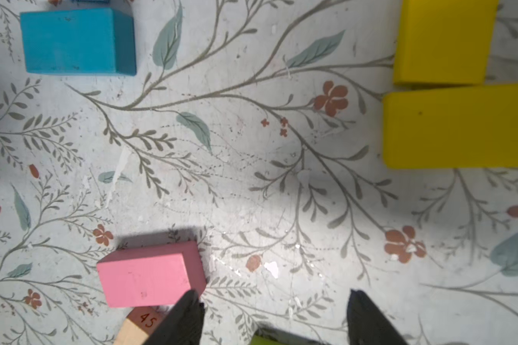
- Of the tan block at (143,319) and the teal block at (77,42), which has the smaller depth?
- The teal block sits closer.
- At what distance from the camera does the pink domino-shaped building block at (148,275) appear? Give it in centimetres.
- The depth is 14.8cm.
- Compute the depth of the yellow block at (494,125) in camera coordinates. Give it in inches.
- It's roughly 3.9in from the lens.
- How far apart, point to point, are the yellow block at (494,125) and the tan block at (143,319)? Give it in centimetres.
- Looks like 20.8cm.
